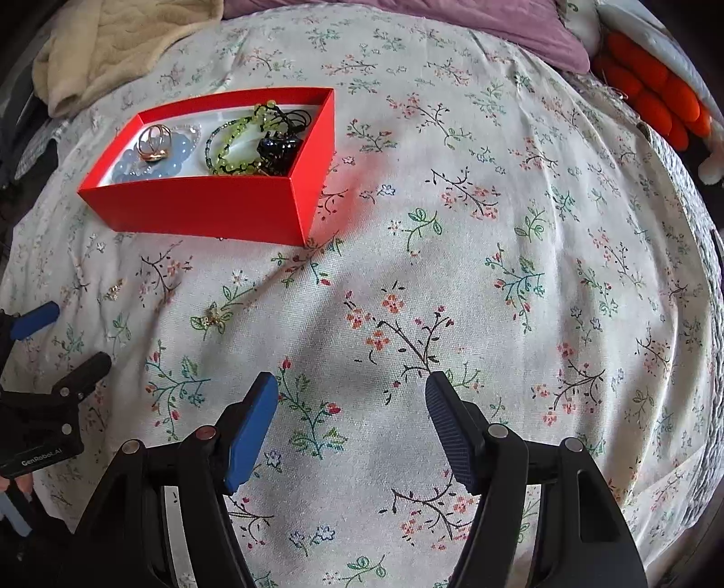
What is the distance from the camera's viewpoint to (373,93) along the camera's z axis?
21.7cm

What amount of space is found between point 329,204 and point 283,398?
0.13 meters

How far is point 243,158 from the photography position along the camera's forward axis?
0.15 meters

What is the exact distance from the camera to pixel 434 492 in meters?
0.12

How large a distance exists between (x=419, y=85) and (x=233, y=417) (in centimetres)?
32.7

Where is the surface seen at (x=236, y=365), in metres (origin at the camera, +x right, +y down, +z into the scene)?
(-0.066, 0.033, 0.144)

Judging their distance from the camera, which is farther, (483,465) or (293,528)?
(293,528)

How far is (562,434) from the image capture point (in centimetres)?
12.5

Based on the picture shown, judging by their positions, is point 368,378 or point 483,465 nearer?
point 483,465

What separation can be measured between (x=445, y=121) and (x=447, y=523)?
0.31 m

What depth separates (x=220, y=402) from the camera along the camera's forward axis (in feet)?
0.45

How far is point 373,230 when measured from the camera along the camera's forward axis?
164 mm

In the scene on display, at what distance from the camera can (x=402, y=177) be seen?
182mm

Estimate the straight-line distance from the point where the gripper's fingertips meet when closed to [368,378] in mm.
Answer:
14

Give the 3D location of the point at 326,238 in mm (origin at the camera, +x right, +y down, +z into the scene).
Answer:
(-17, -42, 166)

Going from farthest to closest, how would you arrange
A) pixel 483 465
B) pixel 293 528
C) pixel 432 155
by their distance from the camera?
pixel 432 155 > pixel 293 528 > pixel 483 465

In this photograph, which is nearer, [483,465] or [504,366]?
[483,465]

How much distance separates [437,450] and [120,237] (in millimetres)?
280

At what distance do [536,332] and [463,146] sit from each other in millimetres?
163

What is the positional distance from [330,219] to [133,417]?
0.610 feet

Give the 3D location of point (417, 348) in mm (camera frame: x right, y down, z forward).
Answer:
(34, 22, 146)

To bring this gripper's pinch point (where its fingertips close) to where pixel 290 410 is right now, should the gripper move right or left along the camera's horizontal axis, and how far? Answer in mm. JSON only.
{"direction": "left", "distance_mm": 35}

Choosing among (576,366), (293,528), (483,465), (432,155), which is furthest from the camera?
(432,155)

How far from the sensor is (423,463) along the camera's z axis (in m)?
0.12

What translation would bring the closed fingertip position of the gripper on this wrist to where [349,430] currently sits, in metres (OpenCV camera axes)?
(-0.004, 0.027, 0.004)

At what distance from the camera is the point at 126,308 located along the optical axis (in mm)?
152

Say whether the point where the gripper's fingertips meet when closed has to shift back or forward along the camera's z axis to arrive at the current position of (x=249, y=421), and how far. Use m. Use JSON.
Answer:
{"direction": "back", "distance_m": 0.049}
